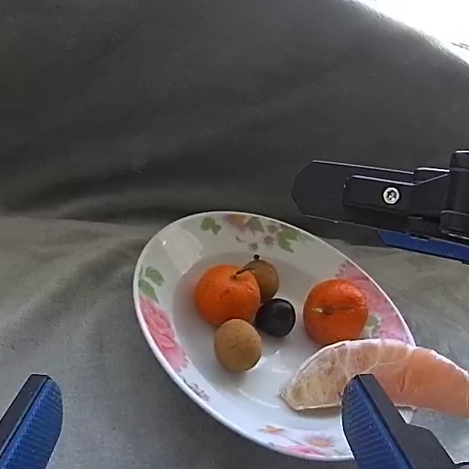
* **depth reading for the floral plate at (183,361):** 22 cm
